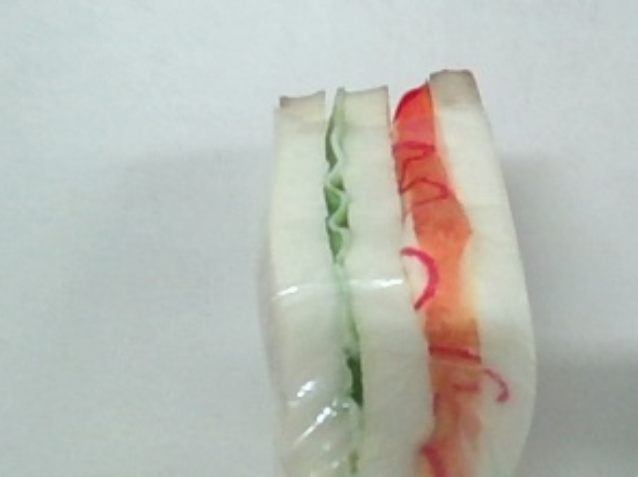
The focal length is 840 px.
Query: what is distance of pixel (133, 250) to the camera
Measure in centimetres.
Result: 29.2
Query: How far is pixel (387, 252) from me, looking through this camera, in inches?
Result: 7.1
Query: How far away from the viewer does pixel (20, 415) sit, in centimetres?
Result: 30.0
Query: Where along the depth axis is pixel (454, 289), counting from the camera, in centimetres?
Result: 17.2
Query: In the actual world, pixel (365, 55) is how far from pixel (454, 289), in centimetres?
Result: 12.9
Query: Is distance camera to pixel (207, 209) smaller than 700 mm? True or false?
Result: true
